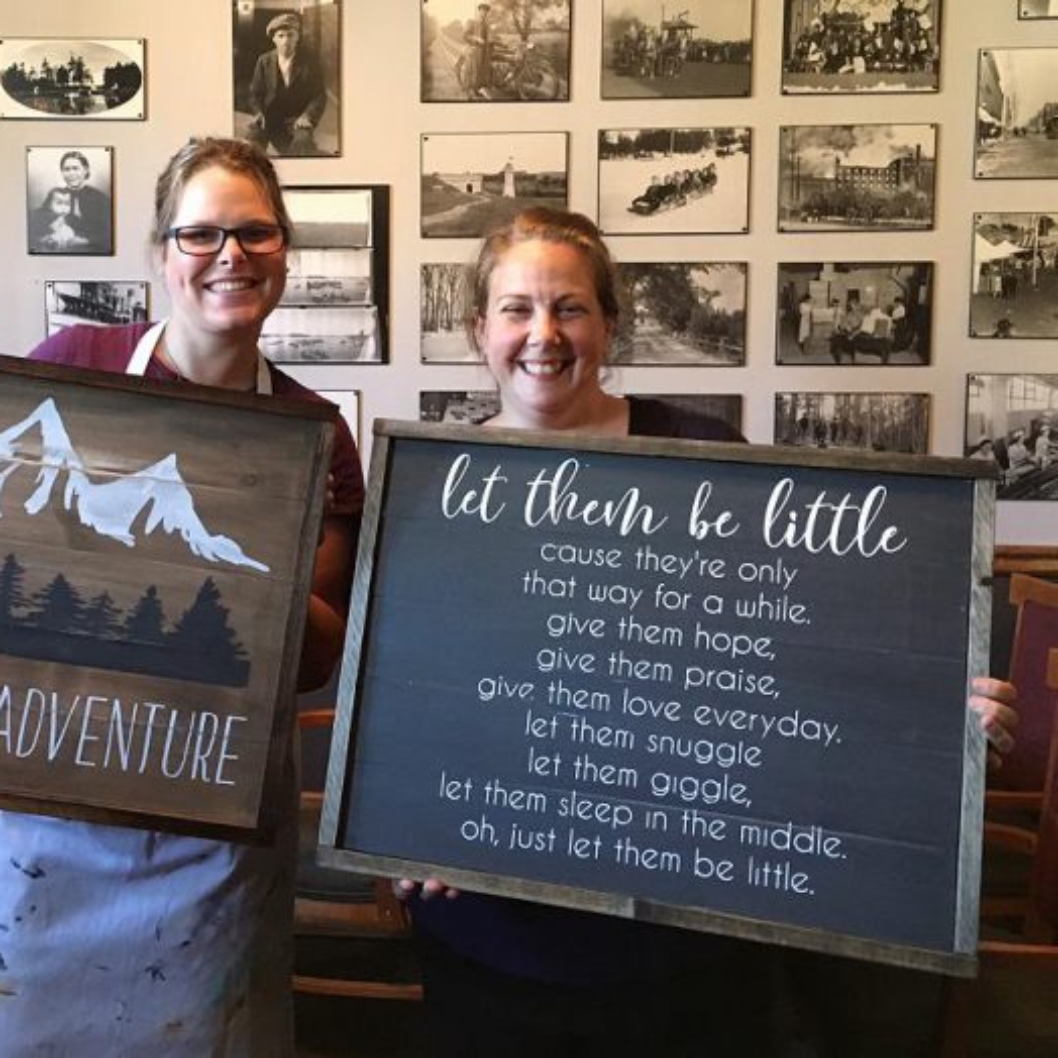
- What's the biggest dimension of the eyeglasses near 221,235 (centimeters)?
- 13.0 cm
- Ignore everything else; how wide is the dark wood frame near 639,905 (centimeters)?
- 62.7 cm
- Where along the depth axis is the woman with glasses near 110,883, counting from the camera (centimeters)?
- 170.2 cm
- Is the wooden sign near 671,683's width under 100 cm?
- yes
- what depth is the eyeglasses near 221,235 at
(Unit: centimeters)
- 166.6 cm
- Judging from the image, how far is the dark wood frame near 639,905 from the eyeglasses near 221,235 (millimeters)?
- 822 mm
